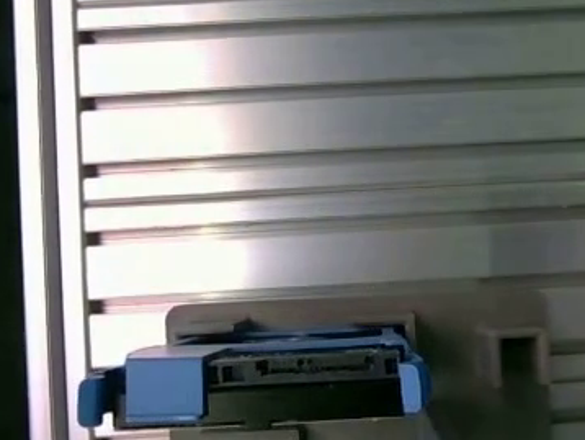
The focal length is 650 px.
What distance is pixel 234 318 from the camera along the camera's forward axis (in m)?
0.374

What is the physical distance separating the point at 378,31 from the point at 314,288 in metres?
0.157

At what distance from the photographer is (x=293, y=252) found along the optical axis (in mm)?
382

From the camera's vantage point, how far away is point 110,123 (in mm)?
402

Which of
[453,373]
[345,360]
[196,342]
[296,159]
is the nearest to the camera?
[345,360]

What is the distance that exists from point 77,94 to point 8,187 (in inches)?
37.18

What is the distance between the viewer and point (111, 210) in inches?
15.66

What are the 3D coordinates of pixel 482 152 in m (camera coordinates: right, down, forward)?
(0.113, -0.040, 0.374)

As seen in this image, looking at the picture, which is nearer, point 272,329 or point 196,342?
point 196,342

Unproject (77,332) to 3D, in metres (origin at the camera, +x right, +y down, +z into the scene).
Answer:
(-0.123, 0.066, 0.391)

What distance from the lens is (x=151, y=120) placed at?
1.310ft

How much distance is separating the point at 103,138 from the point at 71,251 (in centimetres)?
6.9

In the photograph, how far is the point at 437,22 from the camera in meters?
0.384

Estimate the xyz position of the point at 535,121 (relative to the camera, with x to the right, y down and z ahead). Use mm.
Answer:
(144, -59, 372)

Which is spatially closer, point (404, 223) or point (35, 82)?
point (404, 223)

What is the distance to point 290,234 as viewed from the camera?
384mm

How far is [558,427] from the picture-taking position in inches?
13.91

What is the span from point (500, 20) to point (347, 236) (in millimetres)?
159

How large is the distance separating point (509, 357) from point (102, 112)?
0.904ft

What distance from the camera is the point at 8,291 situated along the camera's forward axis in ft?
4.096

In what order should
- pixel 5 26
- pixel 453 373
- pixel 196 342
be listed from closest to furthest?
pixel 196 342 → pixel 453 373 → pixel 5 26

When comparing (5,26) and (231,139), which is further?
(5,26)

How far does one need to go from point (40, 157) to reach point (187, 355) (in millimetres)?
224
